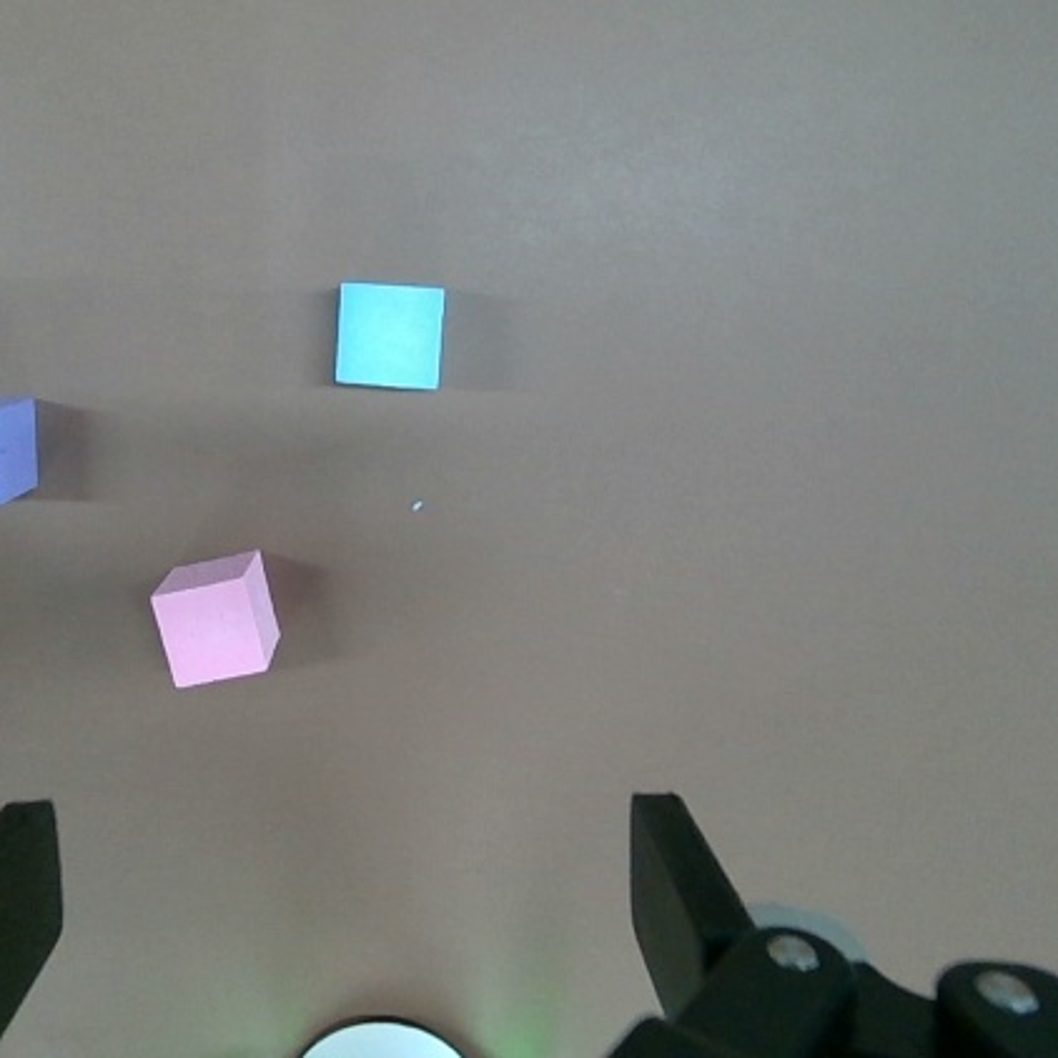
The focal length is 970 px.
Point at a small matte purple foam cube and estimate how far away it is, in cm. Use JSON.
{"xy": [211, 605], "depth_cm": 58.9}
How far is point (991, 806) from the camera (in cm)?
66.6
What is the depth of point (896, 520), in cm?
63.2
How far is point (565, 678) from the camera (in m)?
0.66
